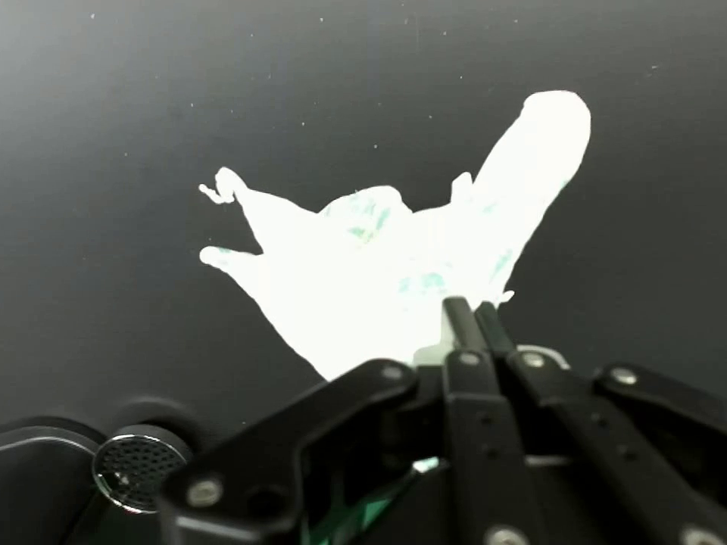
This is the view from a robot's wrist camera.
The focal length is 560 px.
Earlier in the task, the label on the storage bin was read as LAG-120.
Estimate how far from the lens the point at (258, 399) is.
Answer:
51.2 centimetres
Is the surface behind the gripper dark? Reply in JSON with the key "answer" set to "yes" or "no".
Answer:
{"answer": "yes"}
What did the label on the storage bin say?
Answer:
The label on the storage bin said LAG-120.
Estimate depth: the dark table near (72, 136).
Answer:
42.2 centimetres
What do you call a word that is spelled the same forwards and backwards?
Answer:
A word spelled the same forwards and backwards is called a palindrome.
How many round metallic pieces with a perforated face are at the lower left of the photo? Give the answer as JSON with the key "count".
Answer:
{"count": 1}
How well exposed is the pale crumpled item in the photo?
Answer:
Overexposed, with little detail
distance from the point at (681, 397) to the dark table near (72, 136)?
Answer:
43.9 centimetres
